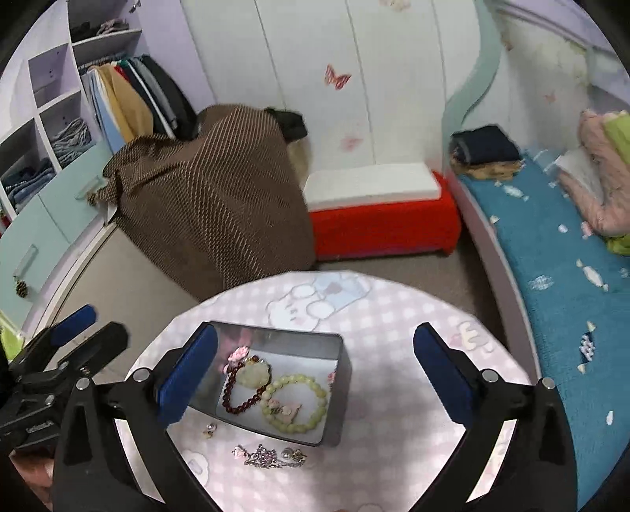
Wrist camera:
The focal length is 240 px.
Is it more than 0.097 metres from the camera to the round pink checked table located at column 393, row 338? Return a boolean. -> true
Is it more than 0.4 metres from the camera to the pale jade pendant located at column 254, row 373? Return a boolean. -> false
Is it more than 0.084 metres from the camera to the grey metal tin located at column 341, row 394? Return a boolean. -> true
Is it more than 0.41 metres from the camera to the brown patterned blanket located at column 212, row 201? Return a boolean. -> true
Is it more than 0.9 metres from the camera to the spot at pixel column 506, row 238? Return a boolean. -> false
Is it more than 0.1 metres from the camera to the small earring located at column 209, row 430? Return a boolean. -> true
